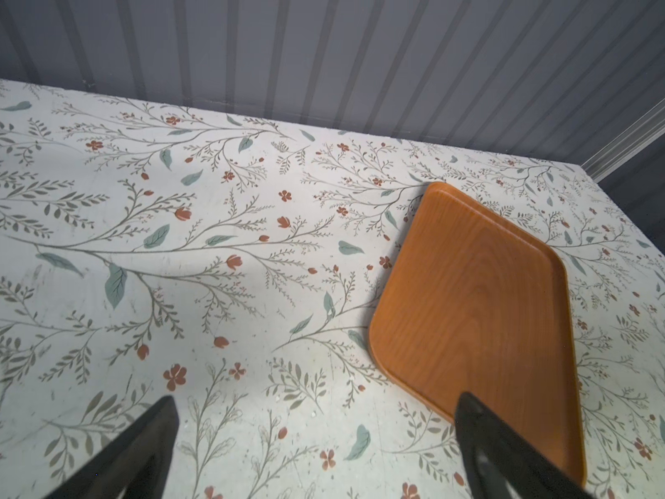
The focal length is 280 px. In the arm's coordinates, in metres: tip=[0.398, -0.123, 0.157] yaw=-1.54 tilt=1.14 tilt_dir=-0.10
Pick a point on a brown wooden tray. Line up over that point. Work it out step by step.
Brown wooden tray: pixel (477, 302)
Going straight down, the gripper lands at: (261, 445)
Error right in the image ≈ 0.235 m
Error up in the image ≈ 0.135 m
Image right, in the arm's axes = (cos(yaw), sin(yaw)) = (cos(-1.54), sin(-1.54)) = (0.031, -1.000)
Image up, in the arm's axes = (-sin(yaw), cos(yaw)) = (1.000, 0.031)
Move = error right · image right + error up · image up = 0.235 · (0.031, -1.000) + 0.135 · (1.000, 0.031) = (0.142, -0.231) m
Goal = tip + move = (0.398, -0.123) + (0.142, -0.231) = (0.540, -0.354) m
Length of the move = √(0.142² + (-0.231)²) = 0.271 m
Lined up before the move (within 0.02 m)? 0.271 ≥ 0.02, so no
